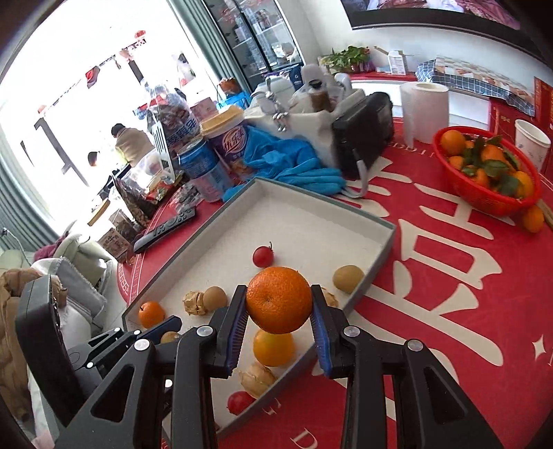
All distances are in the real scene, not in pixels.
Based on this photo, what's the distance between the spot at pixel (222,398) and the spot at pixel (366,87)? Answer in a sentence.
The direct distance between the spot at pixel (222,398) and the spot at pixel (366,87) works out to 1764mm.

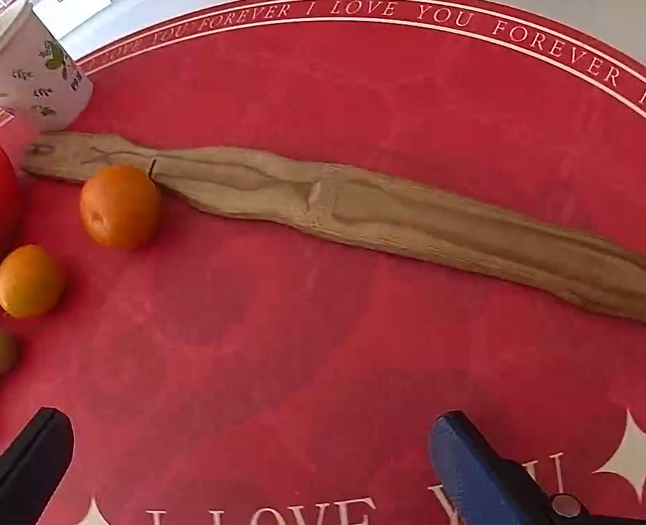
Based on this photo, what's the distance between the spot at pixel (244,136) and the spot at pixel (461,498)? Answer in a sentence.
The direct distance between the spot at pixel (244,136) and the spot at pixel (461,498) works out to 160mm.

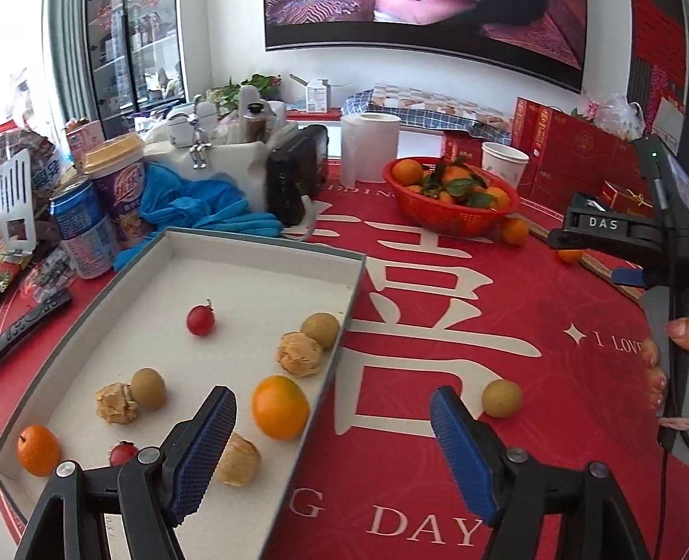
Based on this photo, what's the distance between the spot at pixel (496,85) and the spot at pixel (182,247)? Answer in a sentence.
The direct distance between the spot at pixel (496,85) and the spot at pixel (182,247) works out to 1875mm.

